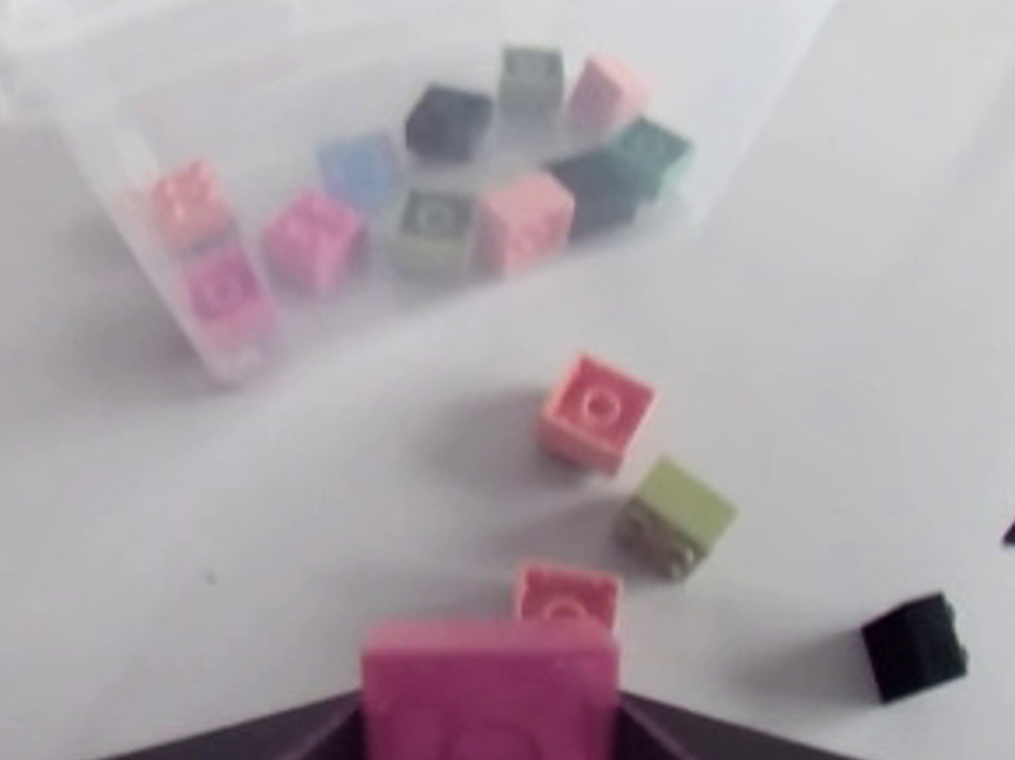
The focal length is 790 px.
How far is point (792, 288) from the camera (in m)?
0.328
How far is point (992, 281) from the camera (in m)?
0.346
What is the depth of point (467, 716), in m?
0.096
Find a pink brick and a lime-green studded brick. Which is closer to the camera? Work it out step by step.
Pink brick: pixel (596, 404), depth: about 27.7 cm
Lime-green studded brick: pixel (673, 523), depth: about 24.4 cm
Compare the depths: 24.4 < 27.7
Closer: lime-green studded brick
